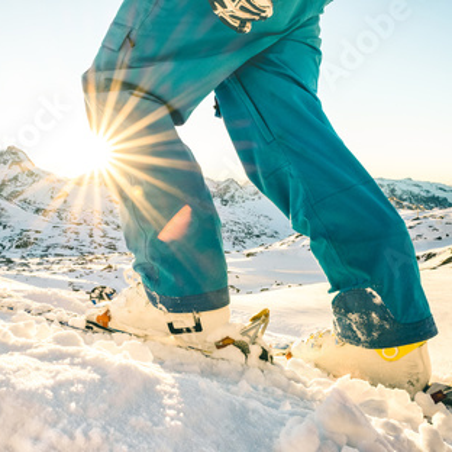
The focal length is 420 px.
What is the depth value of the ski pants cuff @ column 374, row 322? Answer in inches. 30.9 in
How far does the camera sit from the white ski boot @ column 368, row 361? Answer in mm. 828 mm
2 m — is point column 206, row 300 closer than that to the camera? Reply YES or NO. YES
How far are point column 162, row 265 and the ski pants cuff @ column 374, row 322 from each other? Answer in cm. 42.7 cm
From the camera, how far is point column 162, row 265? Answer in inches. 34.6 in
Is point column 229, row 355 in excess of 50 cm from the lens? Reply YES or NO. YES
